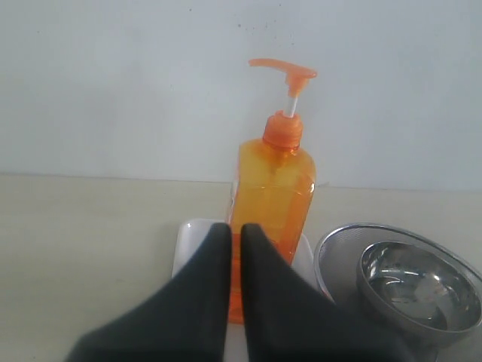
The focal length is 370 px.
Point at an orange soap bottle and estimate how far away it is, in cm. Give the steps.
Pixel: (273, 186)
Opposite edges: (233, 188), (311, 199)
Apparent size = √((311 − 233)² + (199 − 188)²) = 79 px
Real size ≈ 7.4 cm
Depth = focal length × real size / apparent size = 370 × 7.4 / 79 = 34.7 cm
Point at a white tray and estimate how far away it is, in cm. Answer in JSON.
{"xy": [193, 231], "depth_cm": 54.4}
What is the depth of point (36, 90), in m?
0.53
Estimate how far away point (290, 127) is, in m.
0.33
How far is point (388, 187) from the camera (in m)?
0.76
